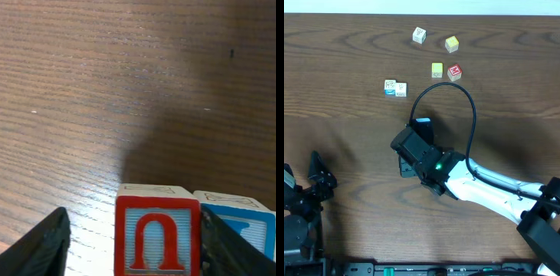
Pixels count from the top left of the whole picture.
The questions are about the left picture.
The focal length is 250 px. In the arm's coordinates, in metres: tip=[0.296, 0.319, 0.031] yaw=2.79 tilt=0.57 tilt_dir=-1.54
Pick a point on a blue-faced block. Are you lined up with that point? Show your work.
Blue-faced block: at (244, 222)
Spot straight below the gripper: (126, 228)
Offset right in the picture ≈ 0.044 m
Offset up in the picture ≈ 0.002 m
Picture right, in the arm's axes = (cos(yaw), sin(yaw)) = (cos(2.79), sin(2.79)) = (-0.939, 0.344)
Picture up, in the arm's axes = (-sin(yaw), cos(yaw)) = (-0.344, -0.939)
Move = offset right × picture right + offset up × picture up = 0.044 × (-0.939, 0.344) + 0.002 × (-0.344, -0.939) = (-0.042, 0.013) m
Goal = tip + move = (0.296, 0.319) + (-0.042, 0.013) = (0.254, 0.332) m
Length of the move = √((-0.042)² + 0.013²) = 0.044 m
Lined up (within 0.02 m)? 0.044 ≥ 0.02, so no
